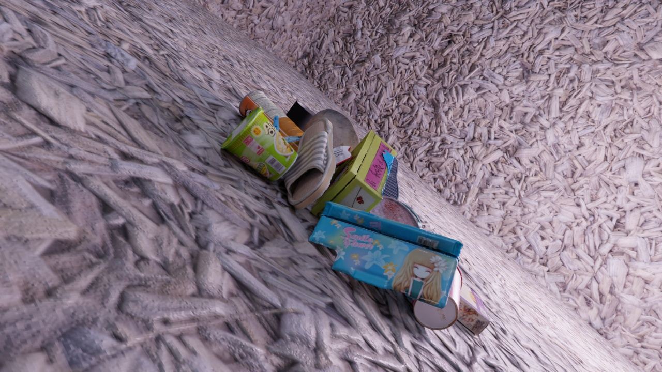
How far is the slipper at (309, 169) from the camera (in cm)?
88.6
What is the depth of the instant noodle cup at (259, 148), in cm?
83.7
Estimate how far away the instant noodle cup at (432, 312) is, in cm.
79.5
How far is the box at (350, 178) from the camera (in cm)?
93.0
